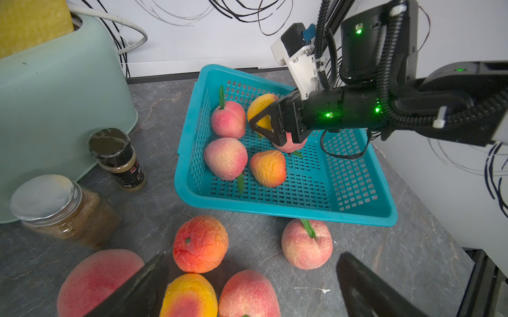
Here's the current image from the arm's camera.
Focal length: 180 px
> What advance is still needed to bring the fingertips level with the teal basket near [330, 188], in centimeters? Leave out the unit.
27.2
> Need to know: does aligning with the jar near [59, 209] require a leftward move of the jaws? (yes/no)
Yes
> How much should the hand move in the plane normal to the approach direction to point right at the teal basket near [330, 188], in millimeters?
right by 180, down by 149
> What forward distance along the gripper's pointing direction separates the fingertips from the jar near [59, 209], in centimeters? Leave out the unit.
6.0
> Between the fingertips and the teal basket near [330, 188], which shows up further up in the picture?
The teal basket near [330, 188]
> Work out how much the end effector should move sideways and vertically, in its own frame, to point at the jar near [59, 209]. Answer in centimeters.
left by 17.3, down by 2.0
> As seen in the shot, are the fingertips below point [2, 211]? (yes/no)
Yes
